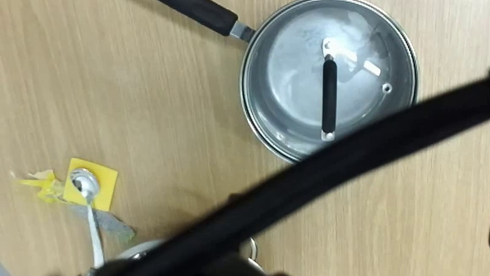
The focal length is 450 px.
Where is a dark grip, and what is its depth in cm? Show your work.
Position in the image: (329, 68)
Endpoints: (328, 133), (330, 59)
Apparent span = sqrt((330 - 328)^2 + (133 - 59)^2) = 74 px
Real span: about 6.5 cm
Distance from the camera = focal length * real span / apparent span = 450 * 6.5 / 74 = 39.5 cm
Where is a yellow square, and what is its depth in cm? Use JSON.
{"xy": [104, 173], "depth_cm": 58.8}
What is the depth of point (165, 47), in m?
0.53
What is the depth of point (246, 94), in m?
0.45
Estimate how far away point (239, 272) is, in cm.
10.7
